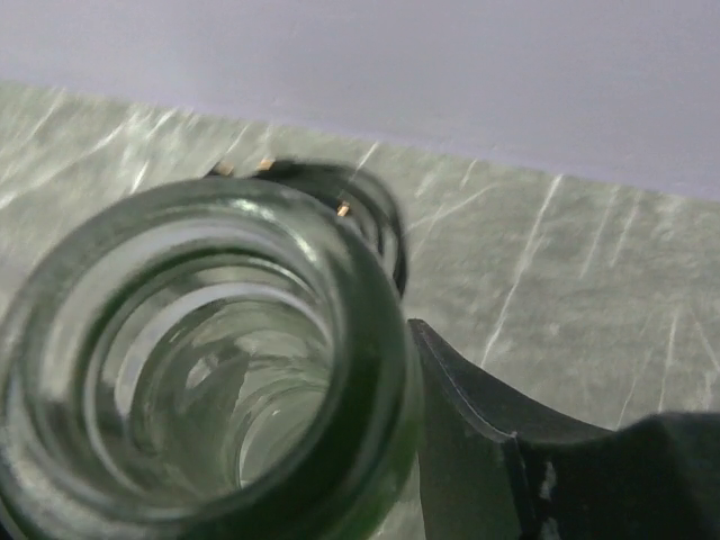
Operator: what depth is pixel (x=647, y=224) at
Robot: The camera is 382mm from pixel (x=647, y=224).
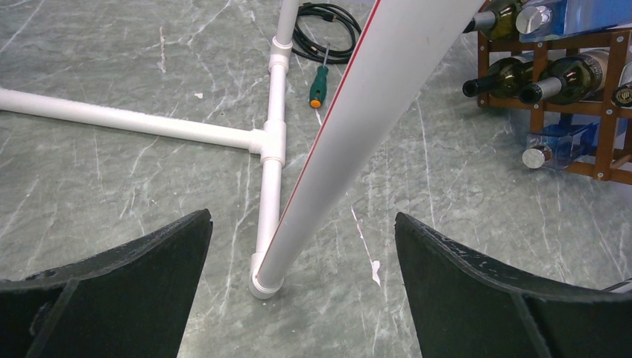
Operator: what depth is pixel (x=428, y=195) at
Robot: The camera is 513mm from pixel (x=428, y=195).
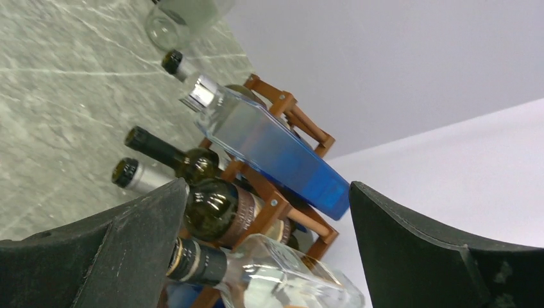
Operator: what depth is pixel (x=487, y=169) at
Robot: The camera is 502mm from pixel (x=487, y=169).
